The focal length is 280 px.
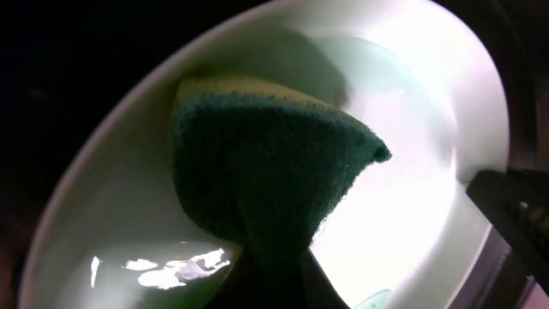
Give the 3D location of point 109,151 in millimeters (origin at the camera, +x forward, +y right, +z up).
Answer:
(77, -47, 1)

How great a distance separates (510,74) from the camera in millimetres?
142

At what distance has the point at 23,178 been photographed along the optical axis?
7.0 centimetres

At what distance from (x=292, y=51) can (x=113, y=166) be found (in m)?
0.064

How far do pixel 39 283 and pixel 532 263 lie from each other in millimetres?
177

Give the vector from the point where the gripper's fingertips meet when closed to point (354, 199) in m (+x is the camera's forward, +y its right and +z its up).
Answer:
(0.024, 0.035, 0.015)

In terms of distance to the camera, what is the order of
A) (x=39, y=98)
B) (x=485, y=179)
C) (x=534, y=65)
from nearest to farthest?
(x=39, y=98)
(x=485, y=179)
(x=534, y=65)

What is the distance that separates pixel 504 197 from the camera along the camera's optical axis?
0.119 m

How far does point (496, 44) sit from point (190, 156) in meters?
0.147

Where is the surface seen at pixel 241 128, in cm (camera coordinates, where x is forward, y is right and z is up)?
(7.9, -1.0, 0.7)

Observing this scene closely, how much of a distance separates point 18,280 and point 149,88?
2.56 inches

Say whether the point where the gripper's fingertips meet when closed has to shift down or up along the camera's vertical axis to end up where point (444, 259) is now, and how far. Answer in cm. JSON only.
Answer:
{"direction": "down", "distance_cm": 2.4}

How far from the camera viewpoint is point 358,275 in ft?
0.448

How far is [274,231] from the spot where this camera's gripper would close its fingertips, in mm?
21

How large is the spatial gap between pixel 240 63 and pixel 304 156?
0.034 meters

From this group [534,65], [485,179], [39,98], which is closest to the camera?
[39,98]

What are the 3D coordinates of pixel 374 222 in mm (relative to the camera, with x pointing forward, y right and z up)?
(128, 45, -31)

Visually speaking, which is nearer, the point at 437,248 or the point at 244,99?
the point at 244,99

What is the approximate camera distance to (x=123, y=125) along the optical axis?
3.00 inches

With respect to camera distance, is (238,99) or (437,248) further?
(437,248)

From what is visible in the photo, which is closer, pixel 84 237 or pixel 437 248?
pixel 84 237

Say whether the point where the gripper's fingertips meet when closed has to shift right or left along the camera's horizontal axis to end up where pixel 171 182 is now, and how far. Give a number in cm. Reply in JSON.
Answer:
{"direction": "left", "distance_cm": 3.3}

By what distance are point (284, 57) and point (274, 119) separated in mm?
24

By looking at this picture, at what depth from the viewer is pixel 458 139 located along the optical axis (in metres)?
0.139

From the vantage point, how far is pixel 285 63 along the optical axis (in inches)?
3.52

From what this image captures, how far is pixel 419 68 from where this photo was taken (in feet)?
0.362

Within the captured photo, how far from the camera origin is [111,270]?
0.293ft
